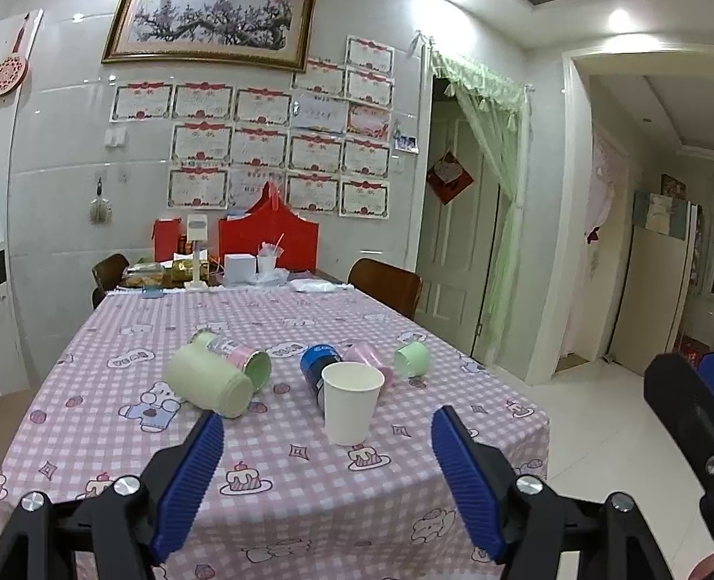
distance from the pink checked tablecloth at (277, 490) to the white paper cup at (350, 402)?
approximately 13 cm

Give the range difference of the surface at (402, 334) relative to the pink checked tablecloth at (277, 490).
approximately 52 cm

How far away does the surface at (546, 317) sit from the point where this was shot?
approximately 219 cm

Estimate depth: the surface at (432, 294).
approximately 281 cm

What is the true 3D distance from the surface at (562, 87) to the surface at (197, 127)?
approximately 230 cm

